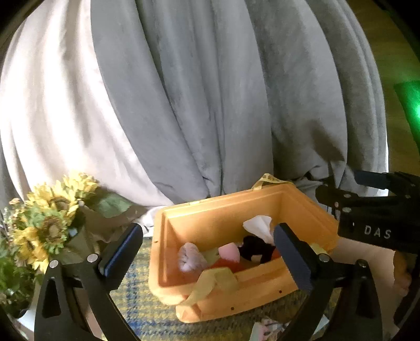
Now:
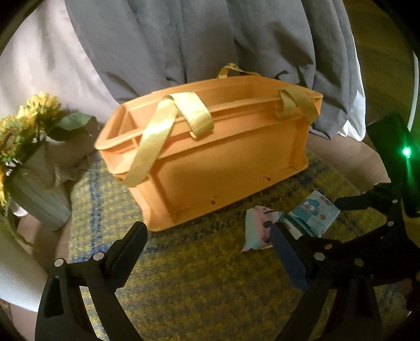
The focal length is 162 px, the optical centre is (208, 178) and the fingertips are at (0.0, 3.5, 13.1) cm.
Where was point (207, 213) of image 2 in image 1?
[226, 316]
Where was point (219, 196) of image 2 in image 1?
[237, 305]
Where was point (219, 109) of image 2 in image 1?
[247, 279]
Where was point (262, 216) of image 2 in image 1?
[264, 329]
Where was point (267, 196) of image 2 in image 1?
[275, 305]
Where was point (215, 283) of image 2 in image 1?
out of view
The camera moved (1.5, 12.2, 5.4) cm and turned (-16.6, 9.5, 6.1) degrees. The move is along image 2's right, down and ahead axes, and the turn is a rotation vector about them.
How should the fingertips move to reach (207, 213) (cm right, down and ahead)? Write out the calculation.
In image 1: (226, 316)
Lens distortion: too large to triangulate
Depth: about 21.2 cm
Right of the camera = (x - centre x) * depth / focal length = (207 - 208) * 21.2 / 162 = -0.1 cm
Down from the camera = (y - centre y) * depth / focal length = (213 - 178) * 21.2 / 162 = 4.6 cm
From the fingertips = (right, down, depth) - fingertips = (-0.1, 4.6, 21.2) - (0.0, 3.5, 13.1) = (-0.1, 1.1, 8.1) cm
Between the fingers? no
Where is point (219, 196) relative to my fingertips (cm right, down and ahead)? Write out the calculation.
In image 1: (237, 305)
Lens distortion: too large to triangulate
Depth: about 22.4 cm
Right of the camera = (x - centre x) * depth / focal length = (219 - 208) * 22.4 / 162 = 1.5 cm
Down from the camera = (y - centre y) * depth / focal length = (196 - 178) * 22.4 / 162 = 2.5 cm
From the fingertips = (right, down, depth) - fingertips = (1.5, 2.5, 22.4) - (0.0, 3.5, 13.1) = (1.5, -1.0, 9.3) cm
Between the fingers? no
